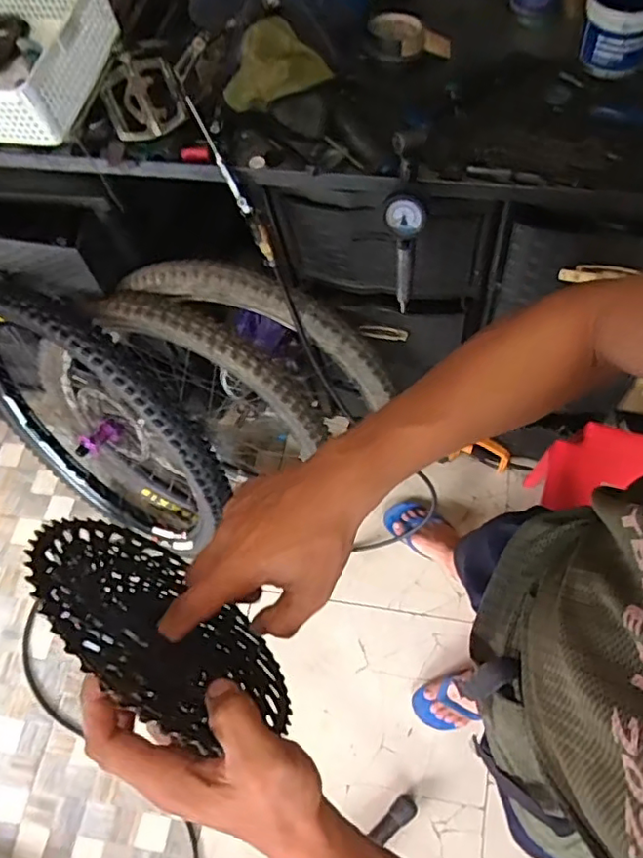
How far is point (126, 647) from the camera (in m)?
0.357
